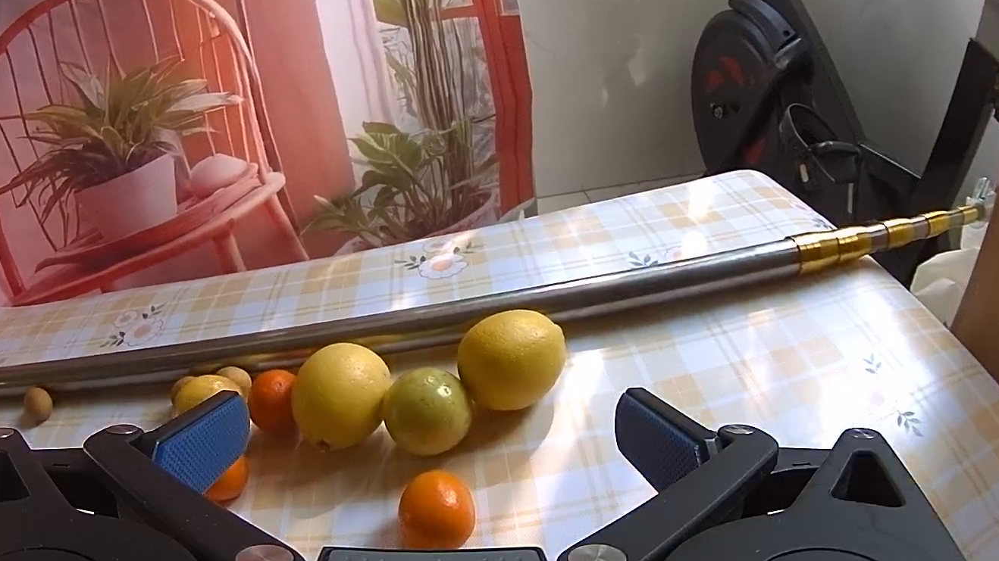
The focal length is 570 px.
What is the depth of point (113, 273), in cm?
67.8
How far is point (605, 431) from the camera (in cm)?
28.8
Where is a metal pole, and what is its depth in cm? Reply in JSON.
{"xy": [458, 312], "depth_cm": 35.8}
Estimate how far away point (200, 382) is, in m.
0.313
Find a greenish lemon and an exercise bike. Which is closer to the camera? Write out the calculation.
Greenish lemon: at (428, 412), depth ≈ 27.7 cm
Exercise bike: at (829, 76), depth ≈ 75.8 cm
Compare the depths: 27.7 < 75.8
Closer to the camera: greenish lemon
